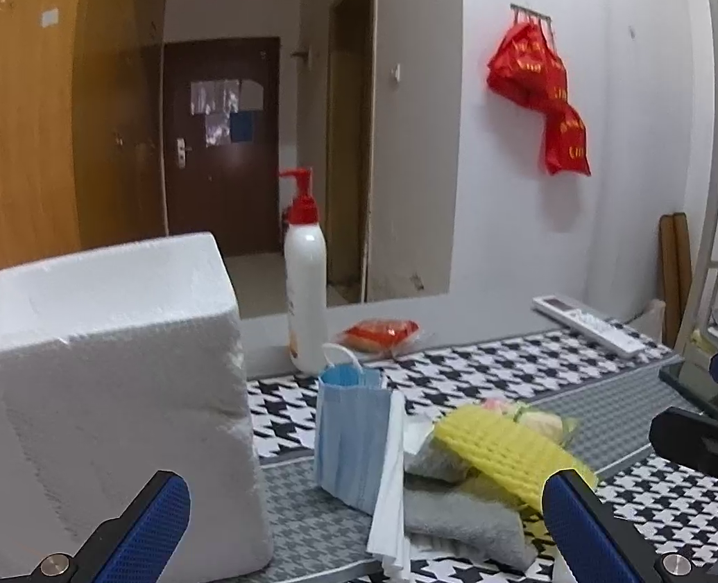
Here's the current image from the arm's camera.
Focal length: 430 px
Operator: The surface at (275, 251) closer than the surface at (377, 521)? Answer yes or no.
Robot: no
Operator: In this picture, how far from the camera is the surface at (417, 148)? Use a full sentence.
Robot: In camera coordinates, the surface at (417, 148) has a depth of 1.67 metres.
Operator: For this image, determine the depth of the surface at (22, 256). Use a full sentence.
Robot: The distance from the camera to the surface at (22, 256) comes out to 1.10 metres.
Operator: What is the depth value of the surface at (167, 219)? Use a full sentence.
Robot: The camera is separated from the surface at (167, 219) by 3.52 metres.
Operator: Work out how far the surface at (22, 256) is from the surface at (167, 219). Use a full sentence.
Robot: Taking depth into account, the surface at (22, 256) and the surface at (167, 219) are 2.55 metres apart.
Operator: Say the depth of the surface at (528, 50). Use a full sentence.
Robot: The range from the camera to the surface at (528, 50) is 1.25 metres.
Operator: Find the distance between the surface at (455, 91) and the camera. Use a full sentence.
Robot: The surface at (455, 91) appears at a camera distance of 1.36 metres.
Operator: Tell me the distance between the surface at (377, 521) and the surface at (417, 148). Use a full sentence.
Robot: The surface at (377, 521) and the surface at (417, 148) sit about 1.64 metres from each other.
